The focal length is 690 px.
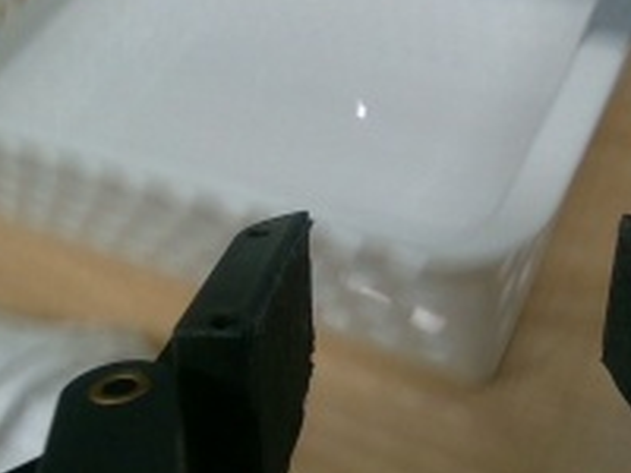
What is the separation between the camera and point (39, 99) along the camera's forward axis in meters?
0.321

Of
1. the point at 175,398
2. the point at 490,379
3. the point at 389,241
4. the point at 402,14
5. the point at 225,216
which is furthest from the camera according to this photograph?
the point at 402,14

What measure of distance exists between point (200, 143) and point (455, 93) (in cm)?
10.2

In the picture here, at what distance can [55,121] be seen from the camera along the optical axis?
1.013 feet

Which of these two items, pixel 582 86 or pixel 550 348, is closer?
pixel 582 86

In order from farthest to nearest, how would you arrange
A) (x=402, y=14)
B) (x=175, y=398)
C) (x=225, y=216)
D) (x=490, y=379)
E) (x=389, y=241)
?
1. (x=402, y=14)
2. (x=490, y=379)
3. (x=225, y=216)
4. (x=389, y=241)
5. (x=175, y=398)

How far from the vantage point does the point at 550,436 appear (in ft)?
0.585

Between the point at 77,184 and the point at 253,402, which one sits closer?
the point at 253,402

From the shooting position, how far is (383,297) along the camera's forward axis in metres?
0.165

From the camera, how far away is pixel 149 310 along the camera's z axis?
23.9cm

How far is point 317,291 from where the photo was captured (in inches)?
7.20

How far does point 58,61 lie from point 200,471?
300 mm

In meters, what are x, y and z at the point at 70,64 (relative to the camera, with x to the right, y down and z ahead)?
(-0.111, -0.079, 0.330)

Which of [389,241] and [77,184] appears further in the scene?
[77,184]

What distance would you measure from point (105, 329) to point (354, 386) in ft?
0.298

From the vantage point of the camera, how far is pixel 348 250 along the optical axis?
14.1cm

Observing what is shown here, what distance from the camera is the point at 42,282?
258mm

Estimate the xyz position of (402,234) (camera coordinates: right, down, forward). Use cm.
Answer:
(1.7, 0.0, 13.0)

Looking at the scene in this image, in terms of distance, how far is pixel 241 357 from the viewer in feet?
0.234

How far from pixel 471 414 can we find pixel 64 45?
26.3 centimetres

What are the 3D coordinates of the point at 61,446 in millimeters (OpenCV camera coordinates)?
(-22, 18, 63)

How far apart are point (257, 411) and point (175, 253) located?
0.150 metres

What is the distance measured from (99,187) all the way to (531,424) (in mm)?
133
